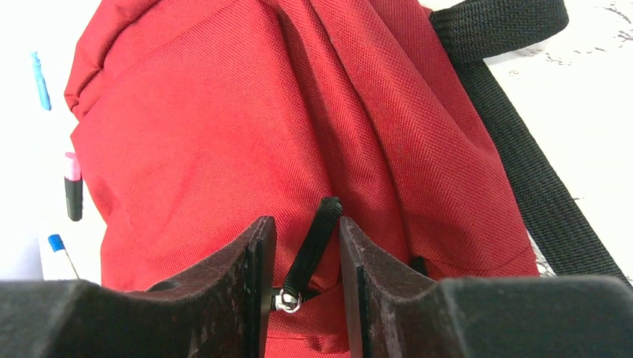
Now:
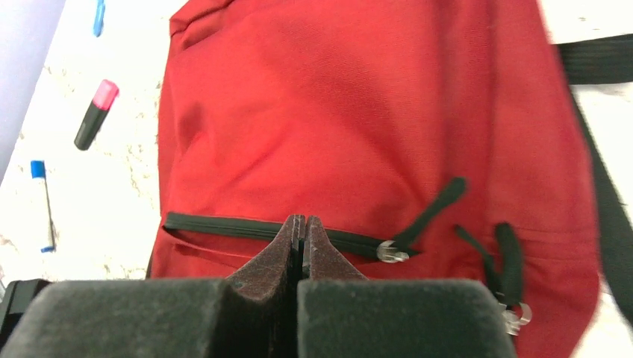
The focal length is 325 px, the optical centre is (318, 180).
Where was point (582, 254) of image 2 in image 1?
hidden
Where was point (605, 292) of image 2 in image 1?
hidden
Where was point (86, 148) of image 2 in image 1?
[79, 218]
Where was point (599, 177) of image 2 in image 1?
[536, 167]
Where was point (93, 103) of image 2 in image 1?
[66, 178]
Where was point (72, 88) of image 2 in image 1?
[51, 164]
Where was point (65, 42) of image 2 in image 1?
[31, 121]
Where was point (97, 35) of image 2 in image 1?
[48, 109]
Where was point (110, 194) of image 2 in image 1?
hidden
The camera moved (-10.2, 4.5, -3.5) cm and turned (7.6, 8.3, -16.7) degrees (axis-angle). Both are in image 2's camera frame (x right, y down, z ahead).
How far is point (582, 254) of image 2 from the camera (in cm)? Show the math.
Match in image 1: hidden, so can't triangulate
Estimated depth ≈ 17.8 cm
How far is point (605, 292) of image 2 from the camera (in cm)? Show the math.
Match in image 1: hidden, so can't triangulate
Estimated depth ≈ 20.0 cm
